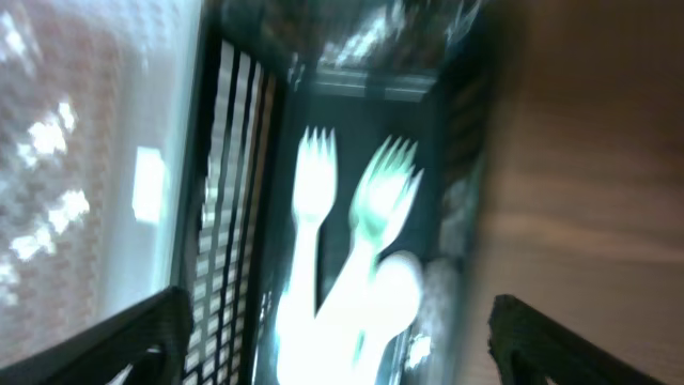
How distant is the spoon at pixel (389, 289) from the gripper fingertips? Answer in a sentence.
The spoon at pixel (389, 289) is located 13.1cm from the end effector's fingertips.

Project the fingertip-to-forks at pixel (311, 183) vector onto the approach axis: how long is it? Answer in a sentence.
Counting only the direction the gripper points, the forks at pixel (311, 183) are ahead of the jaw tips by 13.8cm.

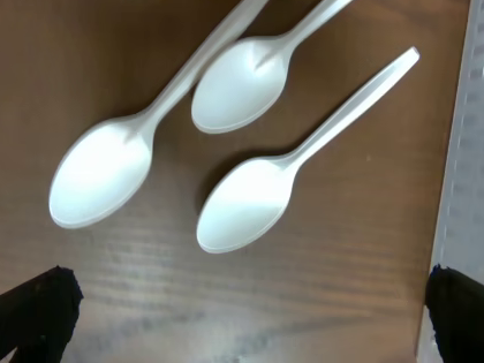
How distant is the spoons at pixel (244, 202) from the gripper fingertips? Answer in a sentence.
The spoons are located 10.8cm from the end effector's fingertips.

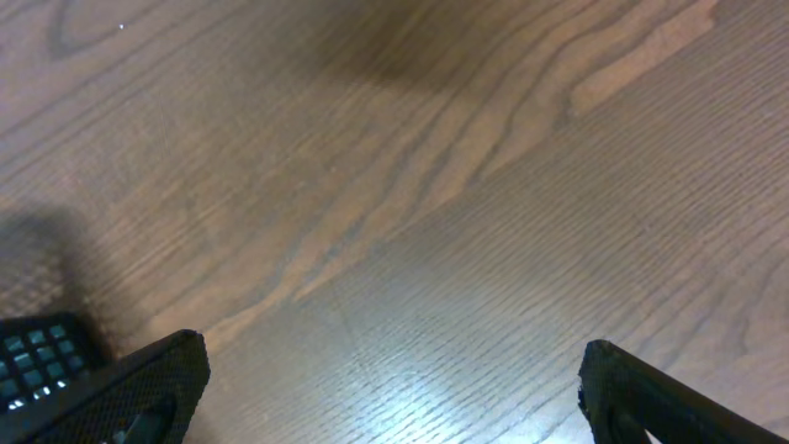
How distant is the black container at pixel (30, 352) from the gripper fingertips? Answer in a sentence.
The black container at pixel (30, 352) is located 28.7cm from the end effector's fingertips.

